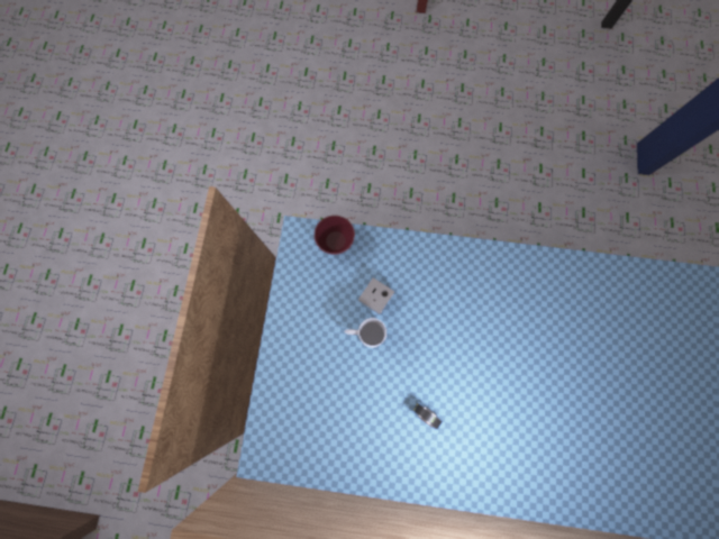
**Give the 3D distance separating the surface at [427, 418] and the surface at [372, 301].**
Around 14.2 in.

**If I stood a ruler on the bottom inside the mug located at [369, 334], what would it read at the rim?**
Around 3.8 in.

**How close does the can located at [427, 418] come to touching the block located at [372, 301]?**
Around 10.7 in.

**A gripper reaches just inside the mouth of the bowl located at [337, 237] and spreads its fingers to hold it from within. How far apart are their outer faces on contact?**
Around 4.6 in.

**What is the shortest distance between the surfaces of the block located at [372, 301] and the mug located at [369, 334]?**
Around 1.0 in.

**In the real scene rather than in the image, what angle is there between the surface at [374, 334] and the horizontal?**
Around 0 degrees.

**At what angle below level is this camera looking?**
Around 77 degrees.

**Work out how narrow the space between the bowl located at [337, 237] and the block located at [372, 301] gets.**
Around 4.5 in.

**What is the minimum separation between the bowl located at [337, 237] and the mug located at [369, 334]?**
Around 8.6 in.

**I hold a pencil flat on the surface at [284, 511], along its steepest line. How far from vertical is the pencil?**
Around 0 degrees.

